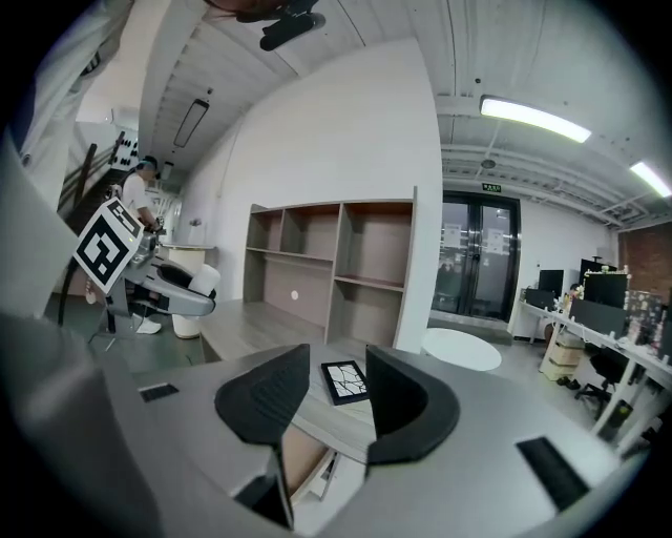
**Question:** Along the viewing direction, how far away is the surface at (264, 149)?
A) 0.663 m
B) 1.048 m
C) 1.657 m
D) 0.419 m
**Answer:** B) 1.048 m

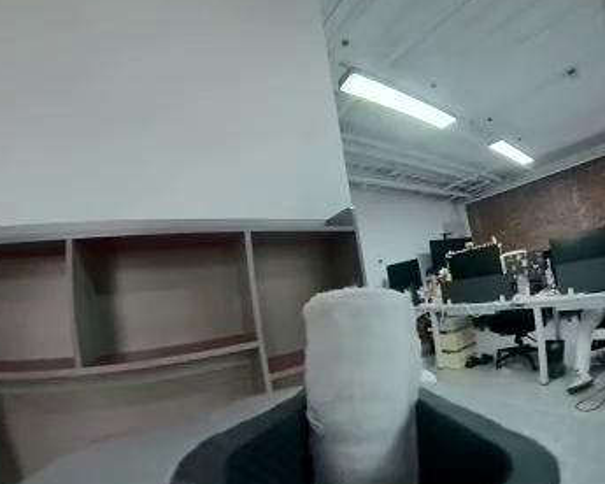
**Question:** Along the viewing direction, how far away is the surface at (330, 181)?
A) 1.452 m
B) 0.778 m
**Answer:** B) 0.778 m

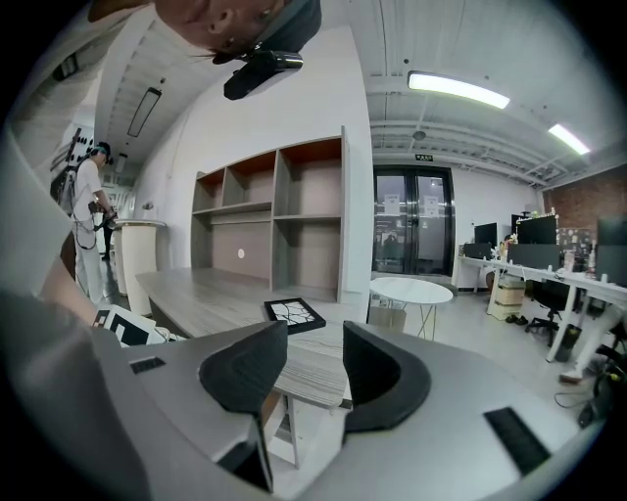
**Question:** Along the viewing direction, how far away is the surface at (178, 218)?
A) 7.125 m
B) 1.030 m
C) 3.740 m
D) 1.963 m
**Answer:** B) 1.030 m

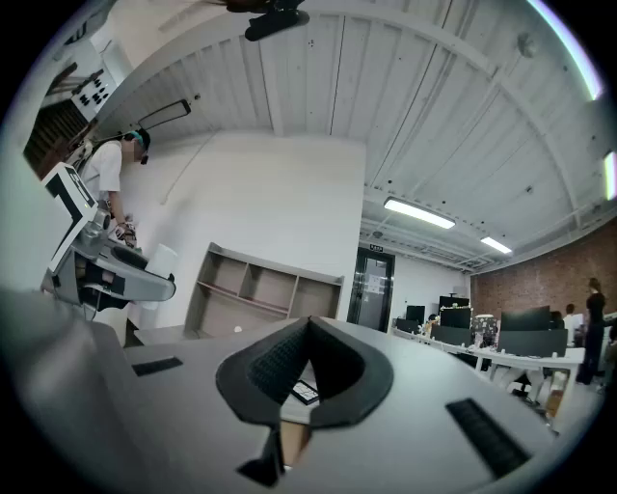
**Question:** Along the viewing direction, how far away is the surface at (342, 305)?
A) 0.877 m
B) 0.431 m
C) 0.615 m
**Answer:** A) 0.877 m

